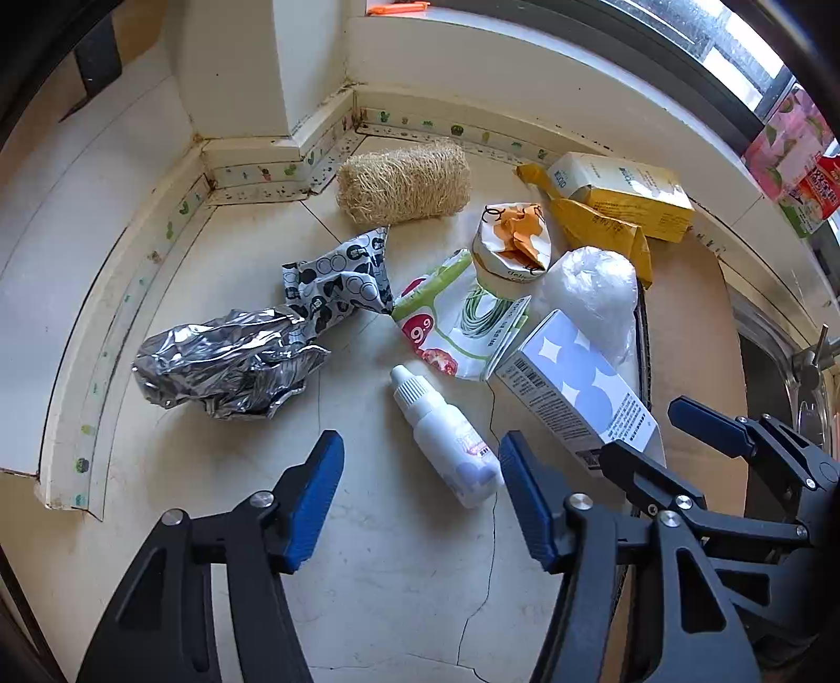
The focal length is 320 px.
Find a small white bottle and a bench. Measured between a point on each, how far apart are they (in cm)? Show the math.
Small white bottle: pixel (445, 435), depth ≈ 13.4 cm
Bench: pixel (400, 578), depth ≈ 12.8 cm
Offset across the image ≈ 7.5 cm
Depth offset = 13.4 - 12.8 = 0.6 cm
Total distance = √(offset across the image² + depth offset²) = √(7.5² + 0.6²) = 7.5 cm
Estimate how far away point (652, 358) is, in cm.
17.6
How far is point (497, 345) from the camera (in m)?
0.152
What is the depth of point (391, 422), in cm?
15.5
